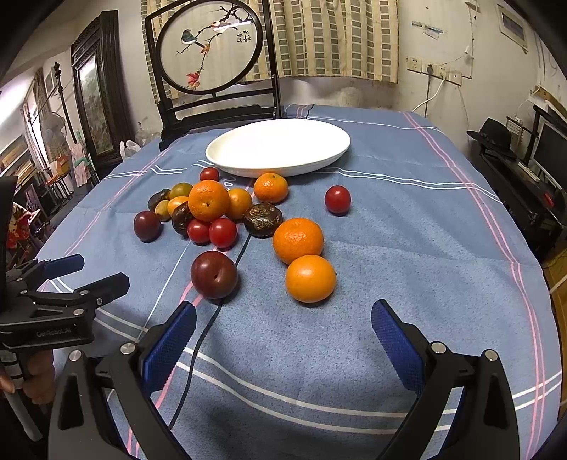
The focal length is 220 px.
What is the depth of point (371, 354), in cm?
13.6
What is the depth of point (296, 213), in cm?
25.4
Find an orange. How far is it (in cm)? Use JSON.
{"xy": [310, 277], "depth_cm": 15.6}
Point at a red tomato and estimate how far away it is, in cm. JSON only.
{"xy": [337, 197], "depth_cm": 23.3}
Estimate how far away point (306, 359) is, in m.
0.140
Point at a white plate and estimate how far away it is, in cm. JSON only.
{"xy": [284, 146], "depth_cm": 39.5}
